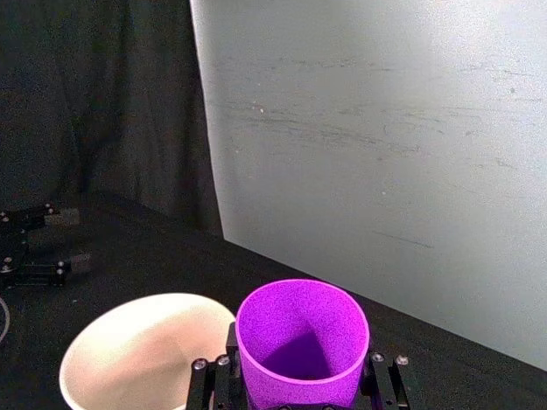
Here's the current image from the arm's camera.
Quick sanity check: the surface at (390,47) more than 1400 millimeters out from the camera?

no

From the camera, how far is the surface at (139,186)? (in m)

0.923 meters

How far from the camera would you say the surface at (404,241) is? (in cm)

70.8 centimeters

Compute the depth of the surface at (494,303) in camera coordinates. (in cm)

63.4 centimeters

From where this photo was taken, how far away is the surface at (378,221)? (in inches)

28.8 inches

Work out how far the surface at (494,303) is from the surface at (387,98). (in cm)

43.4 centimeters

